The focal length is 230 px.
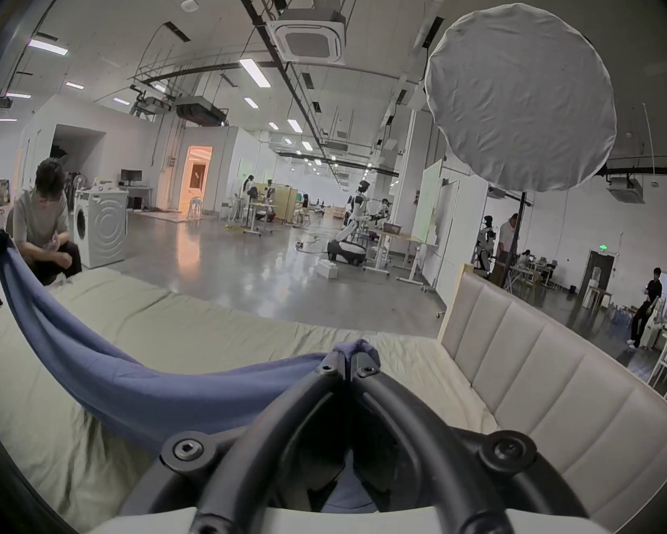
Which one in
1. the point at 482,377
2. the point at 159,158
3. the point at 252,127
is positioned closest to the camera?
the point at 482,377

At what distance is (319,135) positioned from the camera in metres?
6.937

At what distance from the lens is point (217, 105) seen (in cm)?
525.9

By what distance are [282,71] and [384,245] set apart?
4.304 meters

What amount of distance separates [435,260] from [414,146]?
11.306 feet

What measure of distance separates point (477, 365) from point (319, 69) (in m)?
7.109

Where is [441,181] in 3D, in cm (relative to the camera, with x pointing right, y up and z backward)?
(190.7, 150.3, -358.4)

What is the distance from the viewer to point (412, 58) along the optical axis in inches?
115.80

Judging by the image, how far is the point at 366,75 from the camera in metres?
4.645

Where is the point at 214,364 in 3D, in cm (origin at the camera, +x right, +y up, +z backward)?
(-36.2, -29.4, -59.9)

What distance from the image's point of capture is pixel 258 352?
0.710m

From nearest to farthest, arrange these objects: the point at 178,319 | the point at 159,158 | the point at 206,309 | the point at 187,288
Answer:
1. the point at 178,319
2. the point at 206,309
3. the point at 187,288
4. the point at 159,158

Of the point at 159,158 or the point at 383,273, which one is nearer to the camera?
the point at 383,273

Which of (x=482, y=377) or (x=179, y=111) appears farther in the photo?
(x=179, y=111)

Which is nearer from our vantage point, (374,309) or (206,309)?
(206,309)

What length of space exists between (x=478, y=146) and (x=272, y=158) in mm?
7481

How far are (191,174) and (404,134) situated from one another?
6.782 m

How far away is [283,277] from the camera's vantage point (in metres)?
2.892

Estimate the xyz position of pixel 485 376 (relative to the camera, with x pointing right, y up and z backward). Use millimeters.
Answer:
(490, -368, -592)

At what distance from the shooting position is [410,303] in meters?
2.742

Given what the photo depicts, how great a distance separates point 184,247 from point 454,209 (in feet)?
13.828

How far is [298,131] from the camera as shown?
21.840 feet

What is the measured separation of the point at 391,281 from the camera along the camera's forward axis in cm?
354.7
